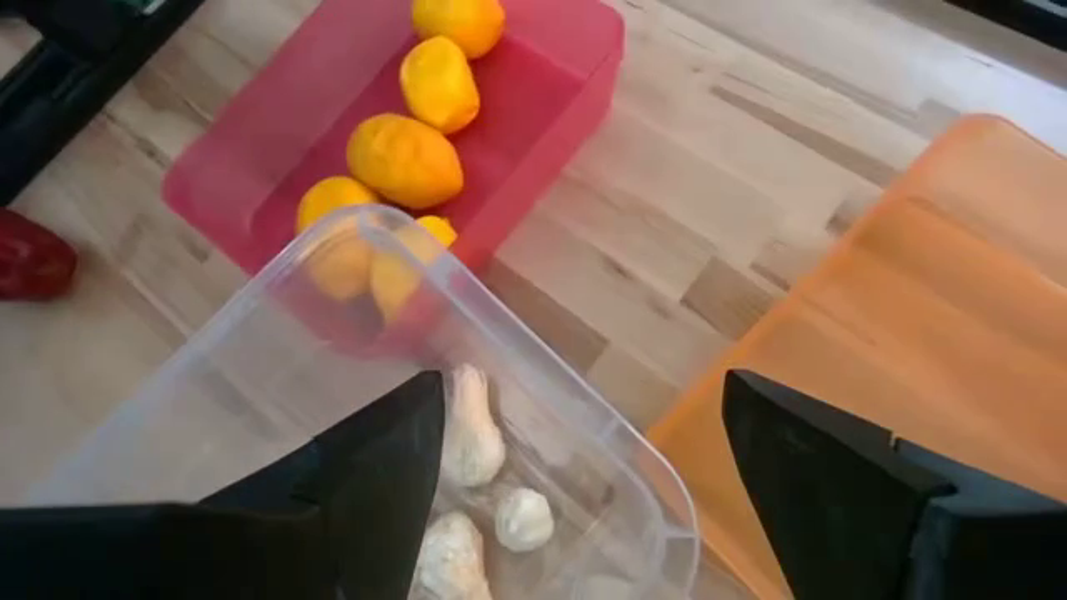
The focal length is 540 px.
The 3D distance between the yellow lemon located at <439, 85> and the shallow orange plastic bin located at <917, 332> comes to thirty-two centimetres.
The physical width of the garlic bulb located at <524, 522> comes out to three centimetres.
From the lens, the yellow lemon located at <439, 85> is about thirty-five centimetres away.
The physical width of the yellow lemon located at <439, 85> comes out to five centimetres.
